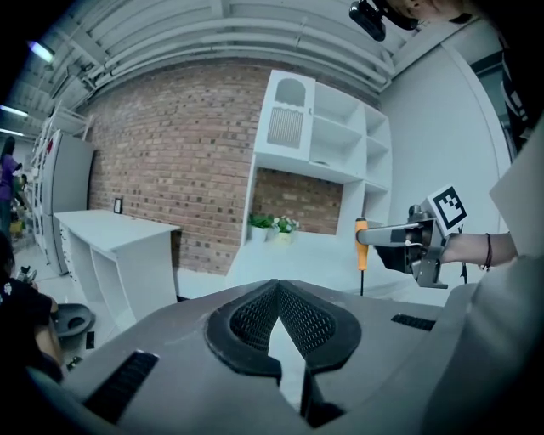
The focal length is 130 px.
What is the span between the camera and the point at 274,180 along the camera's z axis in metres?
0.947

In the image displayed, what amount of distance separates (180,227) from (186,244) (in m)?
0.145

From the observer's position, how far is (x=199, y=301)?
66 millimetres

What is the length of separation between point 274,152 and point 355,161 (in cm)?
60.0

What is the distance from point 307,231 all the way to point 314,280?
0.634 metres

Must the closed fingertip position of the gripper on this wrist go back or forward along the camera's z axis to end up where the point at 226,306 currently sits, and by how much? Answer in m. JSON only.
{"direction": "back", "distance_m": 0.047}

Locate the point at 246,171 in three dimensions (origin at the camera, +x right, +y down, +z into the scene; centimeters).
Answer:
(-21.3, -34.1, 91.6)

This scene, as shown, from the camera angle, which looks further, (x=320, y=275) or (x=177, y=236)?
(x=177, y=236)

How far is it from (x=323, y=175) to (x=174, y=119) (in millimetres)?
1320

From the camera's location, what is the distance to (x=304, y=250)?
74.3 cm

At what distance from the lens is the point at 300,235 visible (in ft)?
3.051

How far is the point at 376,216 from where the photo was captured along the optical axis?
0.859 meters

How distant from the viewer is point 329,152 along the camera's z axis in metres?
0.913

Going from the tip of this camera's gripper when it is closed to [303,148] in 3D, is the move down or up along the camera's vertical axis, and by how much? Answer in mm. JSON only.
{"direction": "up", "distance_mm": 423}

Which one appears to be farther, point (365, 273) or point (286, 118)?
point (286, 118)

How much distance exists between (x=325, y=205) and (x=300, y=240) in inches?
14.47

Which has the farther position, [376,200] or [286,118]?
[376,200]

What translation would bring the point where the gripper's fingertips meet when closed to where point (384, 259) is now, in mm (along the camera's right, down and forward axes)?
(203, 29, 85)

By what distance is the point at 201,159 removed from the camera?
0.858 meters

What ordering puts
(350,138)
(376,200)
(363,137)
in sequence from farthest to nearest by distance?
(376,200) → (350,138) → (363,137)

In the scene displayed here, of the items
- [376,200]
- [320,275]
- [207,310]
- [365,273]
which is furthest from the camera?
[376,200]

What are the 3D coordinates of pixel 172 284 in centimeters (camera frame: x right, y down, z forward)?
(-81.5, 54.3, 80.1)

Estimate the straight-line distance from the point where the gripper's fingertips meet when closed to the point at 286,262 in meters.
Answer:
0.459

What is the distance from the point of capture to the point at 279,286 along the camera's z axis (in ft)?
0.329

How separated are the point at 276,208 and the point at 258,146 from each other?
1.573ft

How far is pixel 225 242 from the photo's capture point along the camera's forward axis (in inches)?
37.35

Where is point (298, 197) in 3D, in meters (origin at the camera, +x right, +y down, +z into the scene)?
(0.188, -0.150, 0.984)
